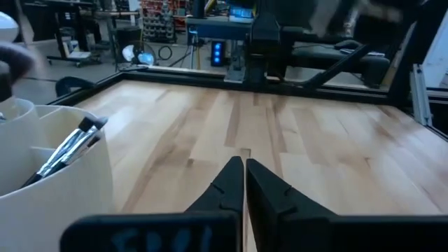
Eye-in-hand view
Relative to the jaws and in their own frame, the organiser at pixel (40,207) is 0.127 meters to the left, 0.040 meters down and 0.018 meters forward.
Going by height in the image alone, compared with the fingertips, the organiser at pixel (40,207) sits lower.
